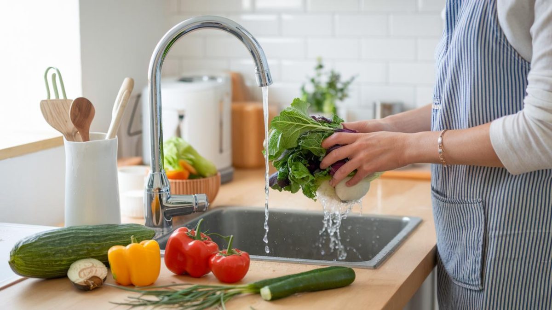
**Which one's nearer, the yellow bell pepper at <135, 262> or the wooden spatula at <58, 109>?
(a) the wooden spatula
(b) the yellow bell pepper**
b

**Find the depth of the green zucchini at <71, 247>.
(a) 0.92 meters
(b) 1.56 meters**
b

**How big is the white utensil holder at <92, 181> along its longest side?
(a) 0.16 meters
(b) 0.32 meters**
a

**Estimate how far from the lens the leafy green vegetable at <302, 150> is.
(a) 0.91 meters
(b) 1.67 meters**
b

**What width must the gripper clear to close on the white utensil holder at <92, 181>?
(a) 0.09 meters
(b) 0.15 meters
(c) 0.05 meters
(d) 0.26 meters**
a

